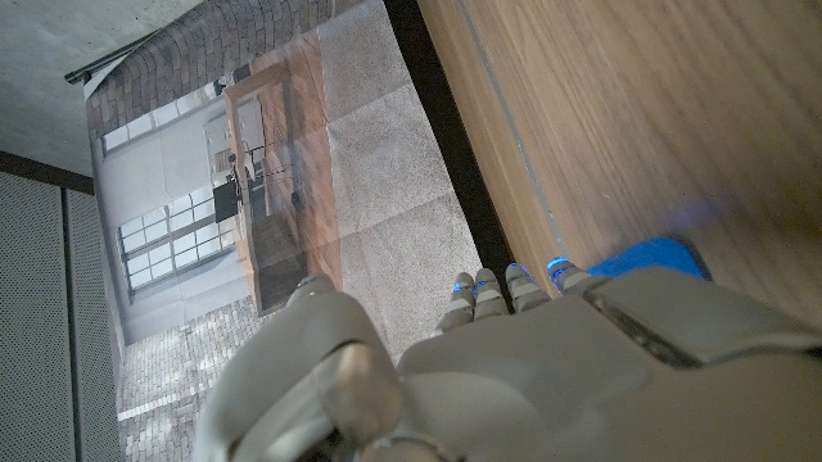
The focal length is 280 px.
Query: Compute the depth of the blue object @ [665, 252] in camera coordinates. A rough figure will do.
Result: That's 0.13 m.
